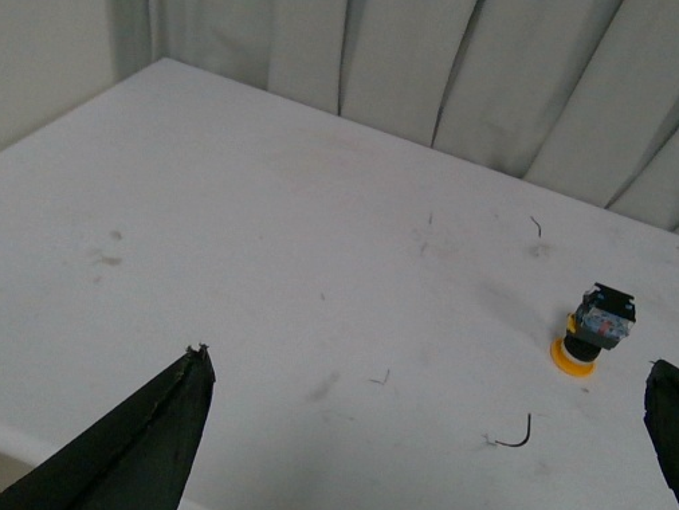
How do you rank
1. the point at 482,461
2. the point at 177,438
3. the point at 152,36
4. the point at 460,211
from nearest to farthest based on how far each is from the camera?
1. the point at 177,438
2. the point at 482,461
3. the point at 460,211
4. the point at 152,36

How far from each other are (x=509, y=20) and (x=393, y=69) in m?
0.14

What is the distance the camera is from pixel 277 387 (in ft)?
1.25

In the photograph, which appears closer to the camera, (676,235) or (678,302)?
(678,302)

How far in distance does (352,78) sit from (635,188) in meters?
0.35

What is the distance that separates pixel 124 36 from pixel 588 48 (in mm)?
504

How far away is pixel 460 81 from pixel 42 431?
0.50 meters

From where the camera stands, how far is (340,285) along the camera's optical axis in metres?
0.47

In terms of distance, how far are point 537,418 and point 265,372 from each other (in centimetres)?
20.8

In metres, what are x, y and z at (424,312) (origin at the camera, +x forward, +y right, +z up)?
(0.460, 0.074, -0.049)

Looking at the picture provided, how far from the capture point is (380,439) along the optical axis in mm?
365

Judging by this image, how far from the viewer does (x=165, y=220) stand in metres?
0.49

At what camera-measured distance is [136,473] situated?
0.08 metres

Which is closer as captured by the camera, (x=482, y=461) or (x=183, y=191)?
(x=482, y=461)

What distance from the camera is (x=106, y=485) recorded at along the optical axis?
0.231ft

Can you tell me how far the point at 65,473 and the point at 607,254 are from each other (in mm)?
602

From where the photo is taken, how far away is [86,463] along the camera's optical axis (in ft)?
0.23

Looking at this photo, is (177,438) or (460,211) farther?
(460,211)

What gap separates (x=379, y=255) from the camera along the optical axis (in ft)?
1.65

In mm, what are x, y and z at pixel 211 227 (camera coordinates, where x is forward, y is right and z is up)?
(489, -115, 25)

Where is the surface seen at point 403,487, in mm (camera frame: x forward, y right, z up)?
(343, 41, -149)

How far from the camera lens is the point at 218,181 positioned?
1.771ft

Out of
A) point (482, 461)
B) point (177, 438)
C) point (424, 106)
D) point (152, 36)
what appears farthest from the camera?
point (152, 36)
